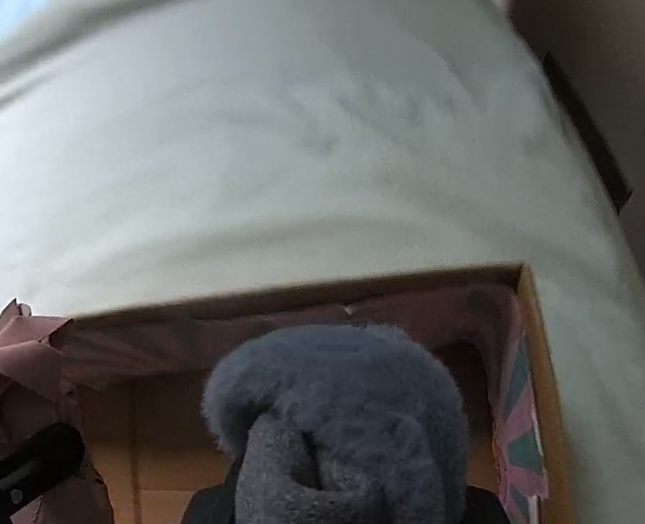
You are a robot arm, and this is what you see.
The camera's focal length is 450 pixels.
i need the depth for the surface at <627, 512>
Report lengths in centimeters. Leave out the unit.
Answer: 18
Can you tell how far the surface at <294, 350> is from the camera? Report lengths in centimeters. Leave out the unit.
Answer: 9
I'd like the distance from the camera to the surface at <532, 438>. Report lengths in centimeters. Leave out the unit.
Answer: 14
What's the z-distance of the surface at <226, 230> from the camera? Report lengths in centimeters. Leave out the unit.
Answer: 29
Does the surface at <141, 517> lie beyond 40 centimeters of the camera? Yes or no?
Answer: no
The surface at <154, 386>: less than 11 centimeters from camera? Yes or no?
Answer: no
